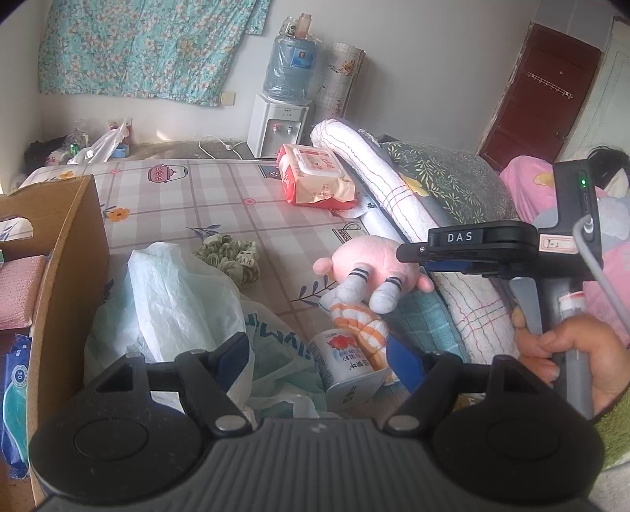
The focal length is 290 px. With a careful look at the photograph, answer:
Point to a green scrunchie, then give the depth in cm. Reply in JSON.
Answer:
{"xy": [232, 262], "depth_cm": 30.0}

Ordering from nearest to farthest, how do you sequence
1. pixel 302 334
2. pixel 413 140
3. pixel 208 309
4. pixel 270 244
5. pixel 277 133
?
pixel 208 309
pixel 302 334
pixel 270 244
pixel 277 133
pixel 413 140

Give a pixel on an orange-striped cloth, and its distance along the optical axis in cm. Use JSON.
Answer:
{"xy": [362, 319], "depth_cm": 27.8}

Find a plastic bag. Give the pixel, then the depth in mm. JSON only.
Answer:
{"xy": [173, 292], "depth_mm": 174}

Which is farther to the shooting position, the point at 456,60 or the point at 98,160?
the point at 456,60

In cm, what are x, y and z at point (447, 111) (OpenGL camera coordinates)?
(103.1, 124.9, -193.2)

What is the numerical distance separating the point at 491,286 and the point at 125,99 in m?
1.83

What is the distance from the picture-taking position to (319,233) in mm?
435

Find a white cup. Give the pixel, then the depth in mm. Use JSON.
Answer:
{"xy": [347, 366], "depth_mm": 231}

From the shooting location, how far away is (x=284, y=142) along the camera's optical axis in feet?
5.18

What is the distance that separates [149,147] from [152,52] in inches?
22.64

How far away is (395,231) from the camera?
0.45 metres

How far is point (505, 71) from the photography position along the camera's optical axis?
1.75 meters

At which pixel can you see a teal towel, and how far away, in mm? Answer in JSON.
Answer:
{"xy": [421, 319], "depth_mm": 334}

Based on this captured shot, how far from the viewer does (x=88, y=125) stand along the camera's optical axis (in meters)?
1.16

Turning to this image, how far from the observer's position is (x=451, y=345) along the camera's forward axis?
1.020 ft

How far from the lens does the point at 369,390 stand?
24.9cm

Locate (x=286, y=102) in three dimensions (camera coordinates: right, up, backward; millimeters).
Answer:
(-166, 884, -1390)

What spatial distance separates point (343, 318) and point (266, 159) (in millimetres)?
1541

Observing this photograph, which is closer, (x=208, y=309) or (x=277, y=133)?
(x=208, y=309)

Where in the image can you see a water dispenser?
[282,118]

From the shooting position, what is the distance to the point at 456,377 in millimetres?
78

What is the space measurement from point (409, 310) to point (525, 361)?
0.17 metres
